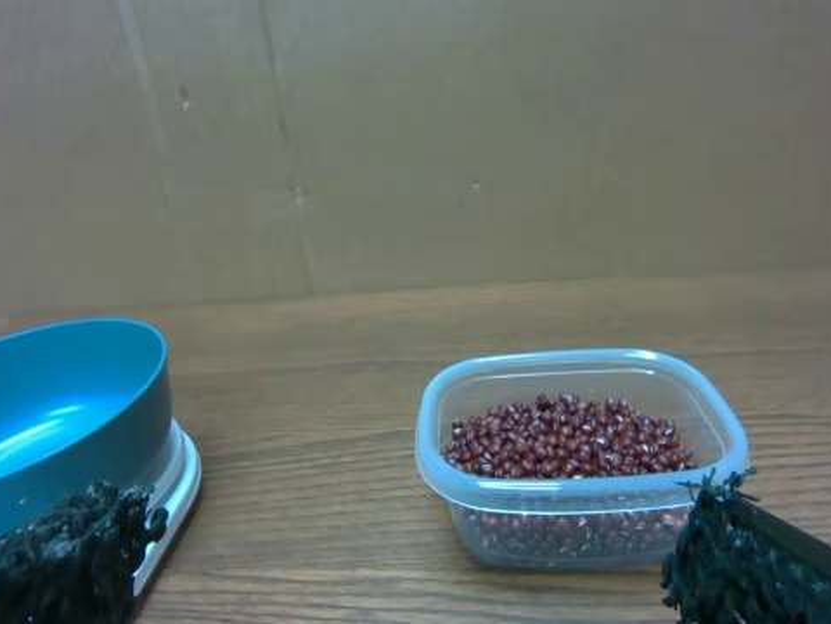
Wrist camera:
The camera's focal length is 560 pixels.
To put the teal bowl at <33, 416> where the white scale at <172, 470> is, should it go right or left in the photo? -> Right.
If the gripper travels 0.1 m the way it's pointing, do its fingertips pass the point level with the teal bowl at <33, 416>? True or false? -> False.
